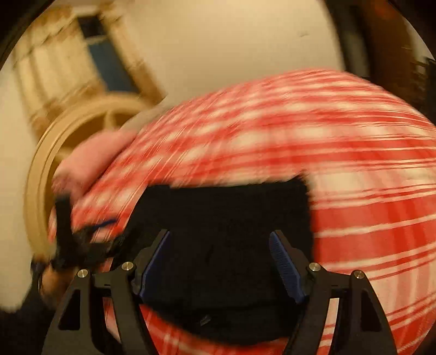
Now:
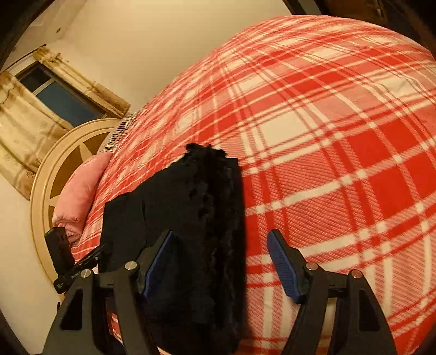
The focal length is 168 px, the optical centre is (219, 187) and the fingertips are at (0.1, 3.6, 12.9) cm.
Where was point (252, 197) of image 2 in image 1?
[321, 224]
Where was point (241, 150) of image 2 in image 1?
[313, 188]
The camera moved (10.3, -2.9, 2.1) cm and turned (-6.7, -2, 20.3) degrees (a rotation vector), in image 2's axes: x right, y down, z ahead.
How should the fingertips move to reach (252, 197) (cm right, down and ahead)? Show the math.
Match in image 1: (321, 224)
Lens distortion: too large to triangulate
Depth ≈ 14.6 cm
Right of the camera = (x - centre x) · depth / focal length = (252 - 219) · 14.6 / 168 = 2.9 cm
Down from the camera = (y - centre y) · depth / focal length = (197 - 187) · 14.6 / 168 = 0.9 cm
From the fingertips = (right, down, depth) - fingertips = (2.9, 0.9, 14.6) - (0.1, 3.6, 12.9) = (2.8, -2.7, 1.7) cm
Would closing now pinch that exact spot? no
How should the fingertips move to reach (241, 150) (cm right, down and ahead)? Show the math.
Match in image 1: (313, 188)
Lens distortion: too large to triangulate
Depth ≈ 18.3 cm
Right of the camera ≈ 2.4 cm
Down from the camera ≈ -4.2 cm
From the fingertips = (right, down, depth) - fingertips = (2.4, -4.2, 18.3) - (0.1, 3.6, 12.9) = (2.3, -7.8, 5.4) cm
Would closing now pinch that exact spot? no
